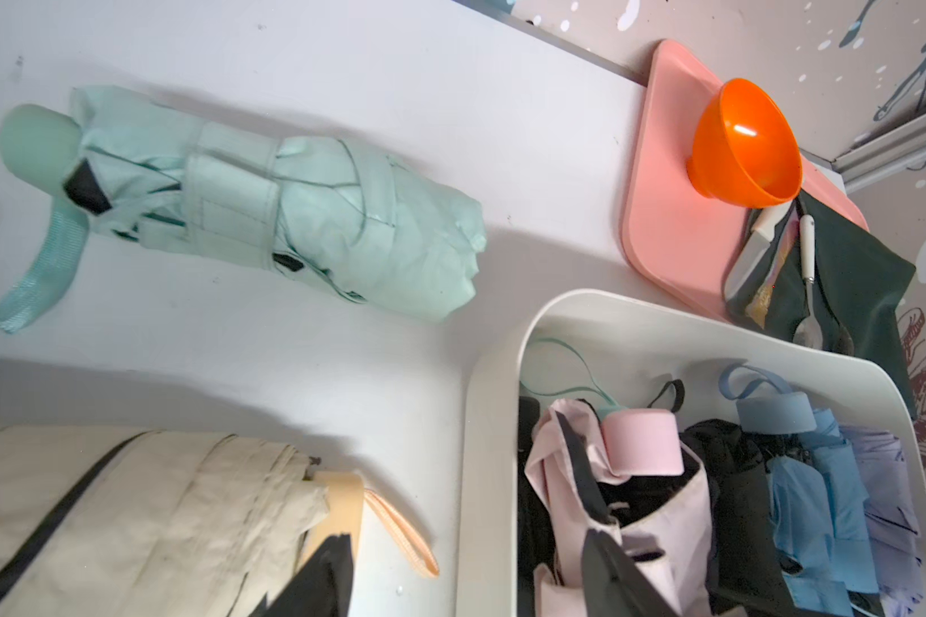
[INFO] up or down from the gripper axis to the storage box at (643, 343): down
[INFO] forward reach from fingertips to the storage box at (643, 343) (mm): 172
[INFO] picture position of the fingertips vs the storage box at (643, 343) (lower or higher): lower
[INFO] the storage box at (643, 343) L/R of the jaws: right
